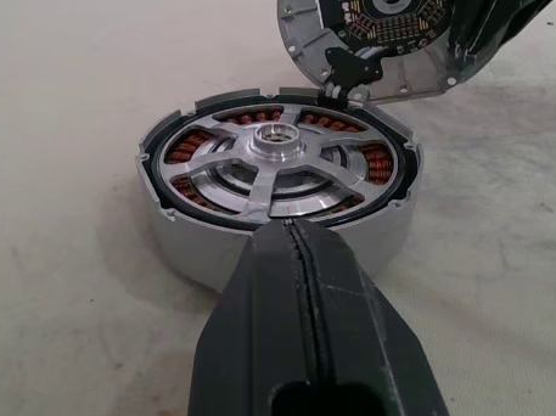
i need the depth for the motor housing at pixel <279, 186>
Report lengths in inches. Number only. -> 5.8
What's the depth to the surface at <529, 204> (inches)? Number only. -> 6.9
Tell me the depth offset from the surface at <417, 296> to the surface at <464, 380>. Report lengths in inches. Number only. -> -0.9
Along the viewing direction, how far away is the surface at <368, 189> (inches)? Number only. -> 5.6
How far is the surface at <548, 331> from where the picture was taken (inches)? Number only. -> 5.1
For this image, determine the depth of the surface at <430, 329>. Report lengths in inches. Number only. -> 5.1
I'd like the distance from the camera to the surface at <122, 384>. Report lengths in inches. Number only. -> 4.6
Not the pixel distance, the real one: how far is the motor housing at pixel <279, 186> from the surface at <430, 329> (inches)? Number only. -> 2.3
